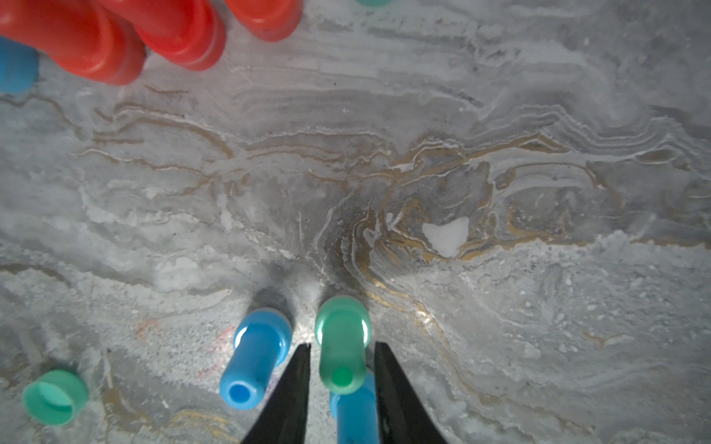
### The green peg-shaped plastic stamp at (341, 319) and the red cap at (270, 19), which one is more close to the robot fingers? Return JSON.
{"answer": "green peg-shaped plastic stamp"}

